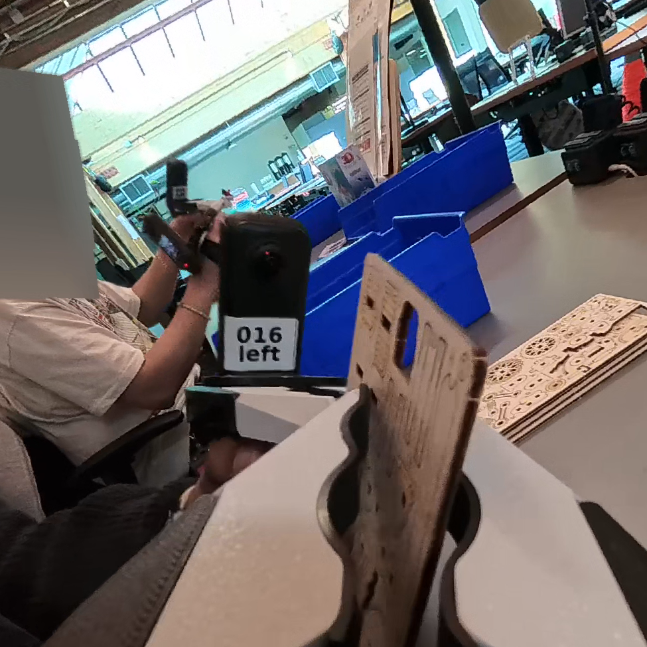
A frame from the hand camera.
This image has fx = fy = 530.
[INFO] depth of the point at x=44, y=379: 110.3 cm
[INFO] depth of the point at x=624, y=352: 34.0 cm
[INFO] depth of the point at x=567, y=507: 8.3 cm
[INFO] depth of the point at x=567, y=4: 358.6 cm
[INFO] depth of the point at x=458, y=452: 9.1 cm
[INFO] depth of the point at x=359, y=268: 71.5 cm
